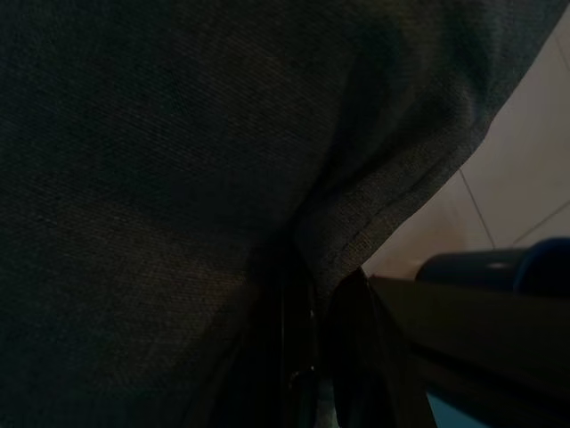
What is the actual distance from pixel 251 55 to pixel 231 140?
1.6cm

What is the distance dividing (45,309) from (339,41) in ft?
0.252

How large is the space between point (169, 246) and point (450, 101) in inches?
2.76

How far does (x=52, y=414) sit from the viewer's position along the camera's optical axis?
0.077m

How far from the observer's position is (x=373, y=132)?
7.9cm

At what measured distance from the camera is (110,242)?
74 mm

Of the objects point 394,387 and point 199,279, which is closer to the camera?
point 394,387

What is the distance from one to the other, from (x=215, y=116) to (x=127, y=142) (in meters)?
0.017

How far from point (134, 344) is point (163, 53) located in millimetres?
61

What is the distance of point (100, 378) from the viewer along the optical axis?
0.079 meters

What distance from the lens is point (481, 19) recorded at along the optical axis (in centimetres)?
7.2

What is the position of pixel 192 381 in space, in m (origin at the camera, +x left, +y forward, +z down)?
(0.022, 0.087, 0.042)

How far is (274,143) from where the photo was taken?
0.072 meters

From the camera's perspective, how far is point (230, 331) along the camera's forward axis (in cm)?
8.9

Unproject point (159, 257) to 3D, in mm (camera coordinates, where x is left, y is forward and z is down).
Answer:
(27, 79, 10)

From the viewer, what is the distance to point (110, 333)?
7.7 cm

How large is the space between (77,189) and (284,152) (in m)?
0.041

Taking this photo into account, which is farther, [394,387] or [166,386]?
[166,386]

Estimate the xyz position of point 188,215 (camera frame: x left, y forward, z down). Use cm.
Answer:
(2.1, 7.8, 0.1)

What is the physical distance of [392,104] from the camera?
0.247 ft
